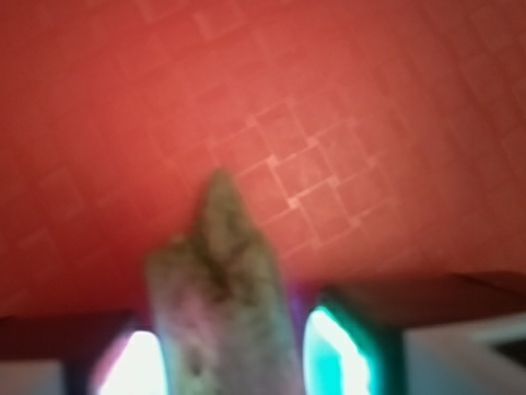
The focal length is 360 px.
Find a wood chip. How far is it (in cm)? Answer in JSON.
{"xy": [223, 324], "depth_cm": 6.1}
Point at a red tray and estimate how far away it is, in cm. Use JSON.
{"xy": [357, 82], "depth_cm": 6.1}
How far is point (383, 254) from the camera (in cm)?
6.1
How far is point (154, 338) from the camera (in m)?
0.06
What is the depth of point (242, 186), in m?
0.06
